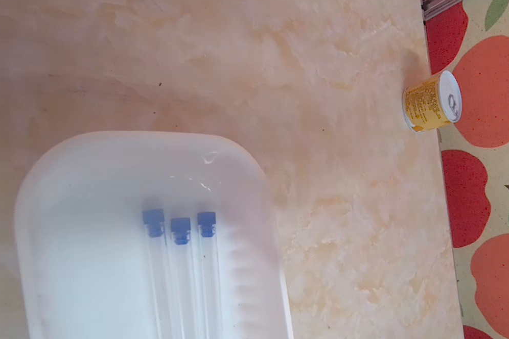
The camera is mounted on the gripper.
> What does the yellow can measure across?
About 92 millimetres
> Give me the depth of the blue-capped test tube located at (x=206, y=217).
About 298 millimetres
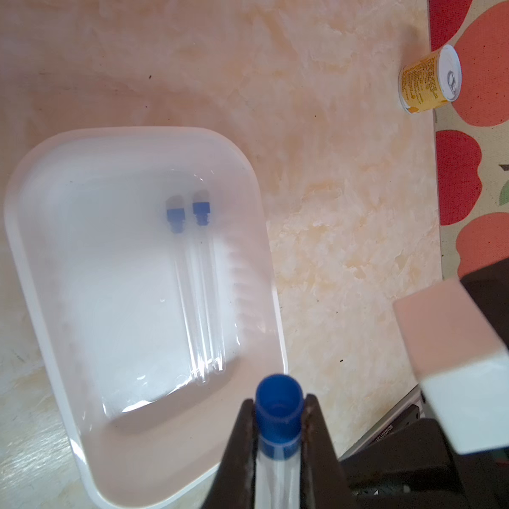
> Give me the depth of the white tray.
About 224 millimetres
